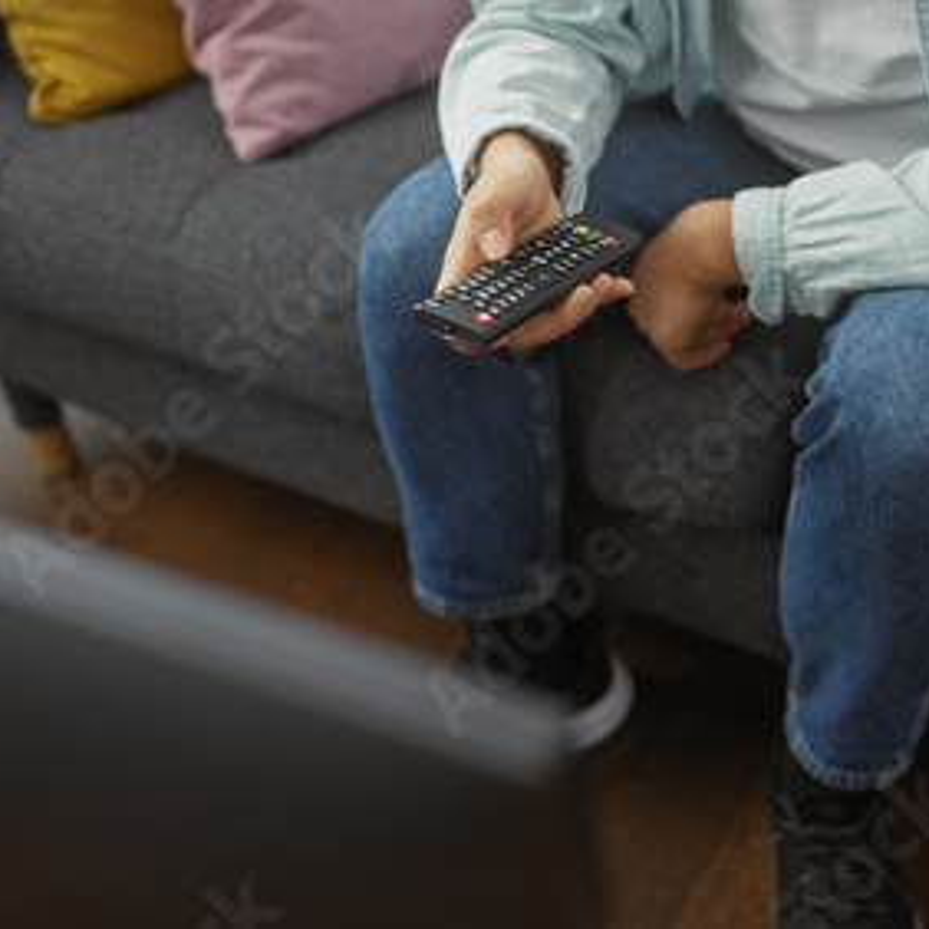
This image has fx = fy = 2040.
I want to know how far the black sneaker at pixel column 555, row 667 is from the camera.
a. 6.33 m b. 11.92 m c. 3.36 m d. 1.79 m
d
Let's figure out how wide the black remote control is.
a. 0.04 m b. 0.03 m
a
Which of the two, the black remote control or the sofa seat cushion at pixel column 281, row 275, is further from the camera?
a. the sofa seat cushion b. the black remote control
a
